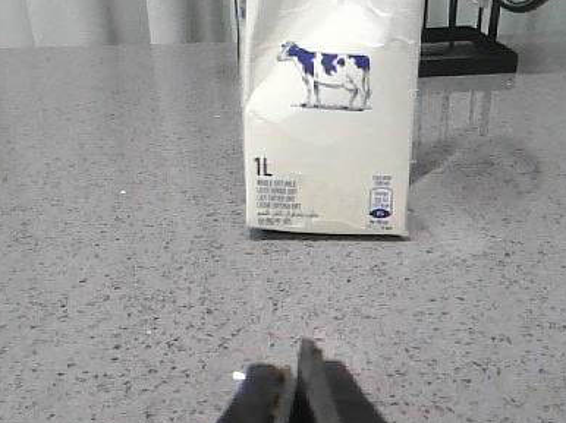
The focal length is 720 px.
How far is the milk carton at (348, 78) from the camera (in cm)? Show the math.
Actual size: about 7.1 cm
Opposite edges: (243, 77), (416, 80)
Size in pixels = sqrt((416 - 243)^2 + (80 - 77)^2) = 173 px
Distance from the camera = focal length * actual size / size in pixels = 720 * 7.1 / 173 = 29.5 cm
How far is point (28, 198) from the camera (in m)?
0.387
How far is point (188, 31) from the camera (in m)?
0.748
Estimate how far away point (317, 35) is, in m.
0.287
